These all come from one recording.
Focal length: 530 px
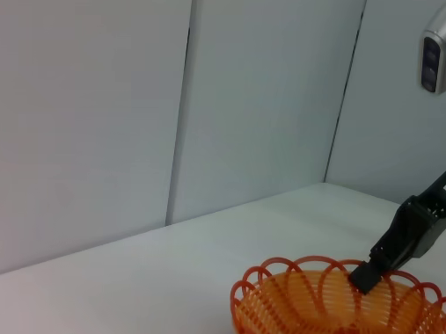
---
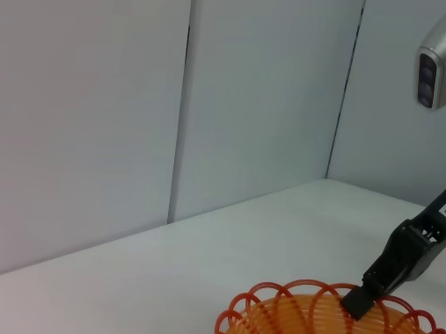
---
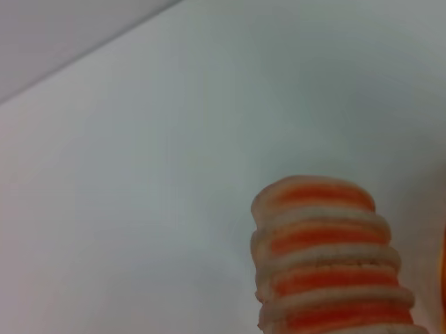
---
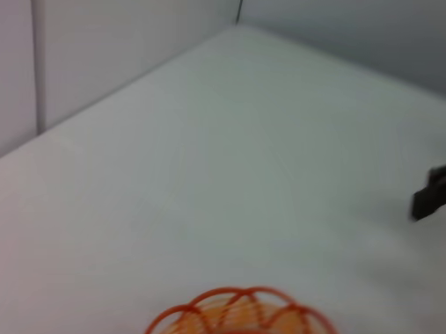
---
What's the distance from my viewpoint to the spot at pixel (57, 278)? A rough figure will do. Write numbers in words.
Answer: Three hundred seventy-three millimetres.
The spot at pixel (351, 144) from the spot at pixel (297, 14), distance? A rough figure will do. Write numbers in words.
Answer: Two hundred seventy-one millimetres.
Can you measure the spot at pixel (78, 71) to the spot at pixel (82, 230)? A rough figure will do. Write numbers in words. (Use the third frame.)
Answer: One hundred fourteen millimetres.
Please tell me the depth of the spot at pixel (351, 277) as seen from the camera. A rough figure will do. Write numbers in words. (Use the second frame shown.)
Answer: Five hundred forty-six millimetres.
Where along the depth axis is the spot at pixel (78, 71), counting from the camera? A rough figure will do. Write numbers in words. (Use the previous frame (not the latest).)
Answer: Three hundred sixty-three millimetres.
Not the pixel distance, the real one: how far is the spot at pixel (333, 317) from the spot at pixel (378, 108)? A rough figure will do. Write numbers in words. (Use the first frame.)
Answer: Five hundred thirty-two millimetres.
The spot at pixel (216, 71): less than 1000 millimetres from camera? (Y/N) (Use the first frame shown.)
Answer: Y.
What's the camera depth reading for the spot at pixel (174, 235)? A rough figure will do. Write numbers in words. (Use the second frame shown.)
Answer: Five hundred eighty-four millimetres.
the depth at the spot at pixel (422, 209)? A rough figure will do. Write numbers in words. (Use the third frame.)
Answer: Three hundred fourteen millimetres.
